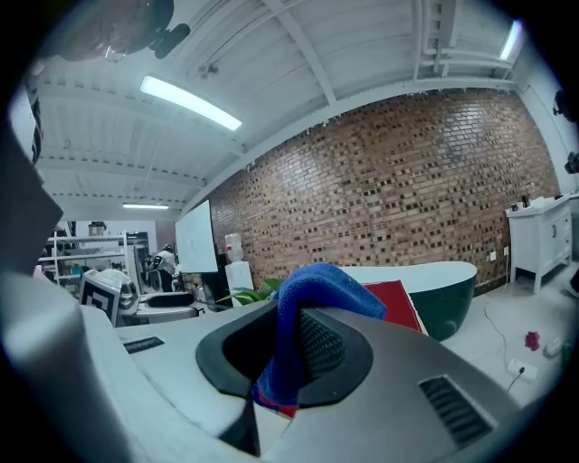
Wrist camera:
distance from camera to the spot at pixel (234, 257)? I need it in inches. I'd estimate 100.0 in.
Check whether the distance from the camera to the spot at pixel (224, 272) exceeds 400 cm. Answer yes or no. No
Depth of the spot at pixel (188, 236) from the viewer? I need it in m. Roughly 2.228 m.
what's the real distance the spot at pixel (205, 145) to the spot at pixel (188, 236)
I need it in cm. Approximately 207.6 cm.
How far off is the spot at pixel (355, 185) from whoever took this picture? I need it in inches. 67.0 in, roughly.
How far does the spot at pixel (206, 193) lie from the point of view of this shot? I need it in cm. The camera is 372.7 cm from the spot at pixel (206, 193).
